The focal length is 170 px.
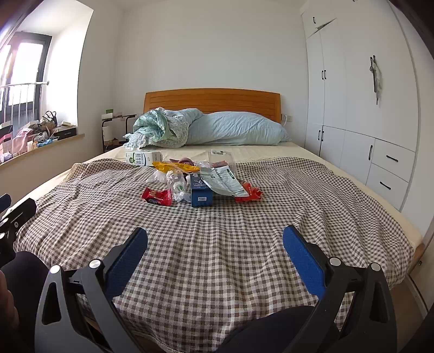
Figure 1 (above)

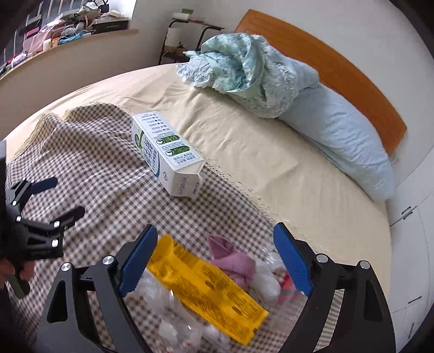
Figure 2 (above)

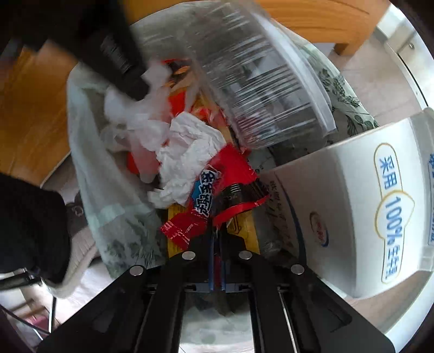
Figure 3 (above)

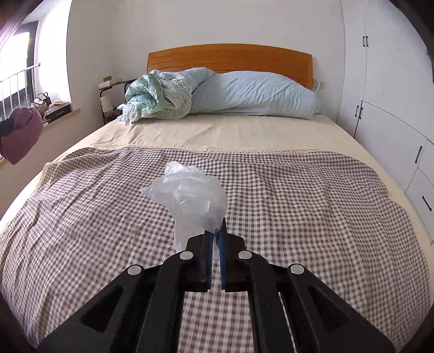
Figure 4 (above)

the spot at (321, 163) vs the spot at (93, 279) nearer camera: The spot at (93, 279).
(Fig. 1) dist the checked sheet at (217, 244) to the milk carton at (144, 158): 64.4 cm.
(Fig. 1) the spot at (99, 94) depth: 156.0 cm.
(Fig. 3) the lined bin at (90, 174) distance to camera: 9.1 cm.
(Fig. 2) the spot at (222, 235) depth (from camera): 31.9 cm.
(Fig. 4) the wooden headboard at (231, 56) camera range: 129.2 cm.
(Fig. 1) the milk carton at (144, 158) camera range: 78.8 cm.
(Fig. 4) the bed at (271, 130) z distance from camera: 77.4 cm.
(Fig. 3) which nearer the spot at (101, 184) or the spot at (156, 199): The spot at (101, 184).
